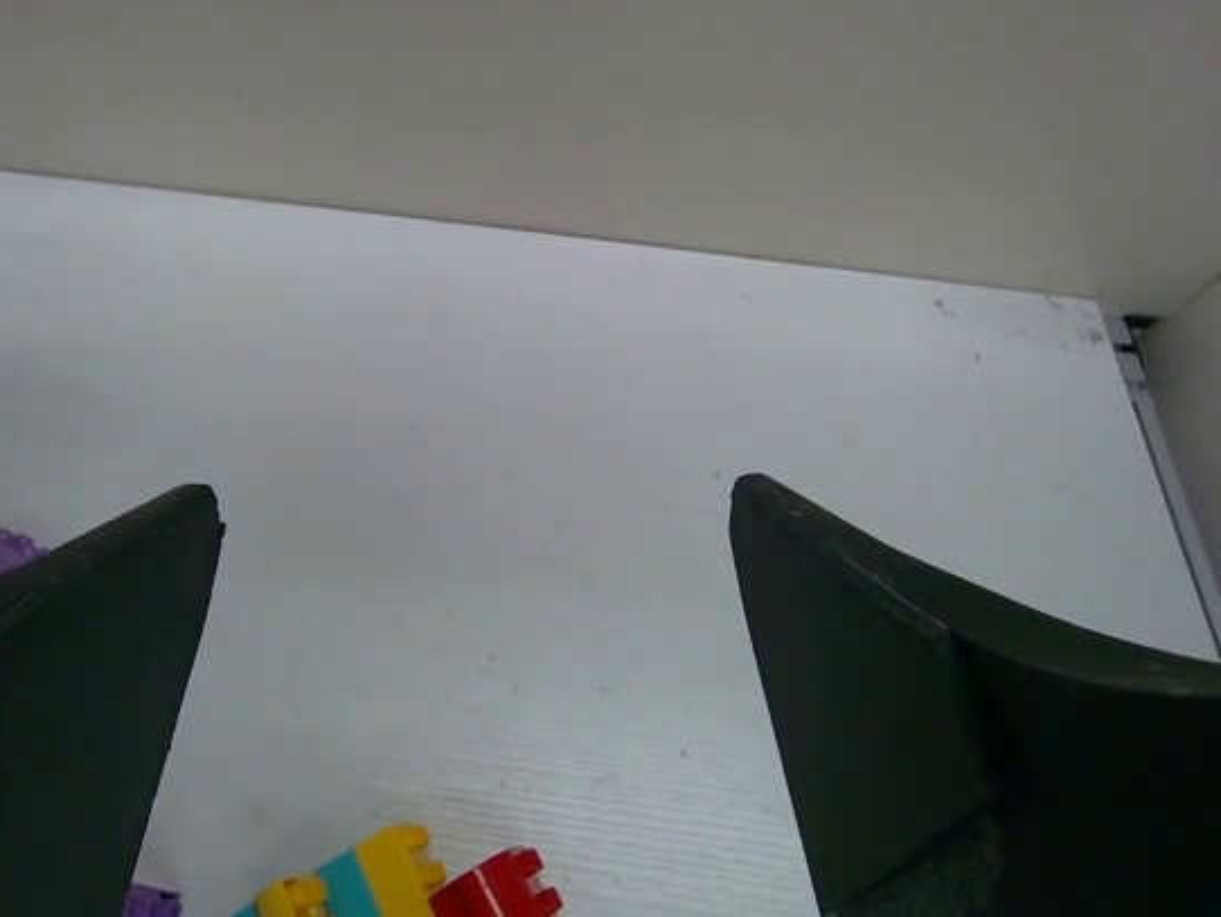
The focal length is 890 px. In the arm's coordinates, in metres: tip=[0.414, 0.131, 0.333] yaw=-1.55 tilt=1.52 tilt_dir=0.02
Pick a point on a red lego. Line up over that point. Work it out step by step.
Red lego: pixel (507, 870)
Where the gripper would land: (464, 842)
Offset right in the picture ≈ 0.018 m
Offset up in the picture ≈ -0.019 m
Picture right, in the arm's axes = (cos(yaw), sin(yaw)) = (cos(-1.55), sin(-1.55)) = (0.021, -1.000)
Picture up, in the arm's axes = (-sin(yaw), cos(yaw)) = (1.000, 0.021)
Move = offset right × picture right + offset up × picture up = 0.018 × (0.021, -1.000) + (-0.019) × (1.000, 0.021) = (-0.019, -0.018) m
Target = tip + move = (0.414, 0.131) + (-0.019, -0.018) = (0.395, 0.113) m
Distance to move = √((-0.019)² + (-0.018)²) = 0.026 m
Lined up before the move (within 0.02 m)? 0.026 ≥ 0.02, so no
